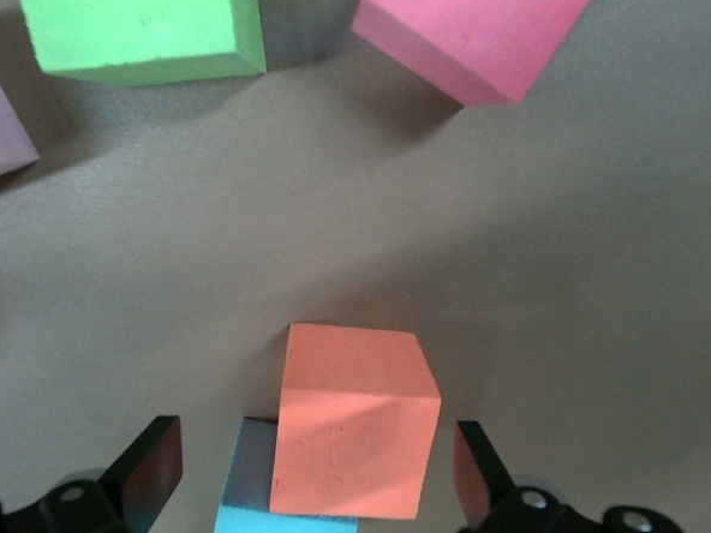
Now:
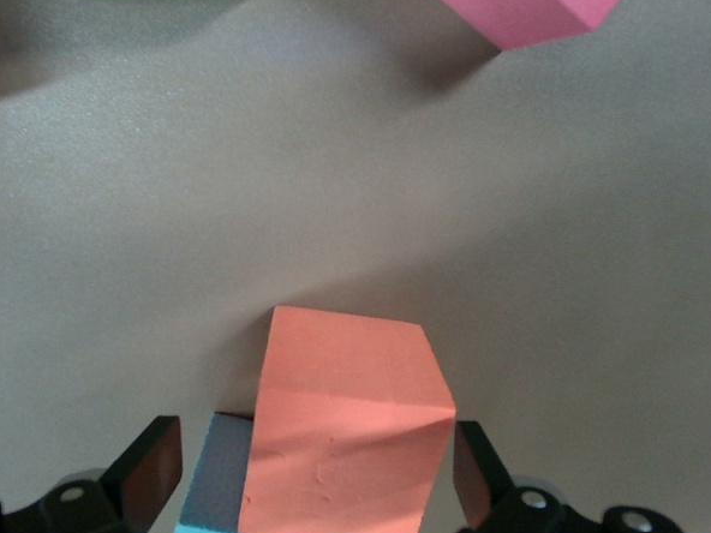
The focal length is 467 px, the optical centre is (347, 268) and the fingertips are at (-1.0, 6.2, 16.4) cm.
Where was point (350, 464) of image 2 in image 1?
[358, 449]
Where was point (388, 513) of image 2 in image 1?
[392, 489]
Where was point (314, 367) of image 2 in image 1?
[325, 371]
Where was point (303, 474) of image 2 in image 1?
[320, 459]
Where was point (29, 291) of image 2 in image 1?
[87, 321]
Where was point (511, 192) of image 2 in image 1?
[481, 218]
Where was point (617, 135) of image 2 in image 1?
[566, 166]
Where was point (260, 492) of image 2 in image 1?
[286, 476]
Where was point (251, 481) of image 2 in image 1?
[279, 467]
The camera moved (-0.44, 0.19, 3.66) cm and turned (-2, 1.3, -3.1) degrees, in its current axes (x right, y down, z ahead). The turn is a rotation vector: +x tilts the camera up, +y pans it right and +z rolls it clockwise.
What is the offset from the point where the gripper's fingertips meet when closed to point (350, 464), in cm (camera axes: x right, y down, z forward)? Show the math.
In image 1: (358, 449)
Lens distortion: small
Without the rotation = (358, 449) rotated by (2, -1.3, 3.1) degrees = (338, 431)
Parallax in y = 431 - 464 = -33 px
Pixels from centre = 431 - 268 = 163 px
Depth = (focal length × move down - pixels from centre × move ahead) / parallax = (467 × 0.19 - 163 × 3.66) / (-33) = (88.73 - 596.58) / (-33) = -507.85 / (-33) = 15.4 cm
Right of the camera = (x - centre x) × depth / focal length = (350 - 347) × 15.4 / 467 = 0.1 cm
Down from the camera = (y - centre y) × depth / focal length = (464 - 268) × 15.4 / 467 = 6.5 cm
From the fingertips = (right, down, depth) - fingertips = (0.1, 6.5, 15.4) - (-1.0, 6.2, 16.4) = (1.1, 0.3, -1.0) cm
Is that point where the fingertips would close? yes
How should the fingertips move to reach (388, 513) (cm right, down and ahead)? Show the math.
In image 1: (392, 489)
Lens distortion: small
Without the rotation = (392, 489) rotated by (2, -1.3, 3.1) degrees = (369, 471)
Parallax in y = 471 - 513 = -42 px
Pixels from centre = 471 - 268 = 203 px
Depth = (focal length × move down - pixels from centre × move ahead) / parallax = (467 × 0.19 - 203 × 3.66) / (-42) = (88.73 - 742.98) / (-42) = -654.25 / (-42) = 15.6 cm
Right of the camera = (x - centre x) × depth / focal length = (388 - 347) × 15.6 / 467 = 1.4 cm
Down from the camera = (y - centre y) × depth / focal length = (513 - 268) × 15.6 / 467 = 8.2 cm
From the fingertips = (right, down, depth) - fingertips = (1.4, 8.2, 15.6) - (-1.0, 6.2, 16.4) = (2.4, 2.0, -0.8) cm
Is that point where the fingertips would close? no
